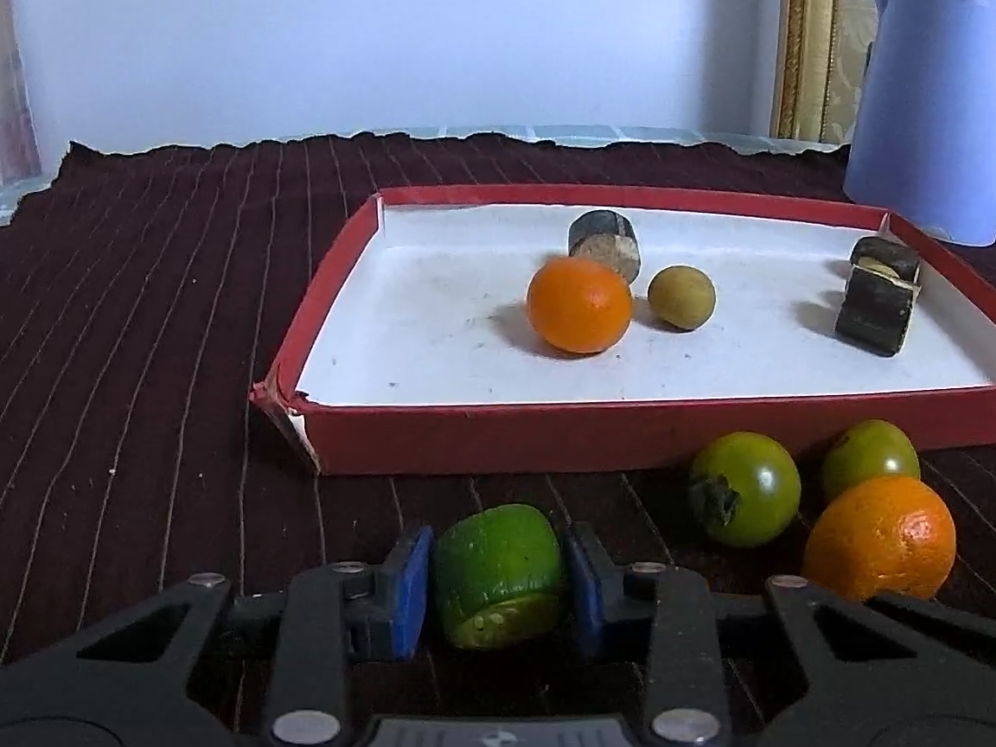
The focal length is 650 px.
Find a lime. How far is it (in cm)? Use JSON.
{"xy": [498, 577], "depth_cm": 12.8}
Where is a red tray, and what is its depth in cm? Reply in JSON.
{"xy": [678, 425], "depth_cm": 18.9}
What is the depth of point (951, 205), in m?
0.407
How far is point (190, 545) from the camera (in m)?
0.177
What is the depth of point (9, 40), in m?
0.775
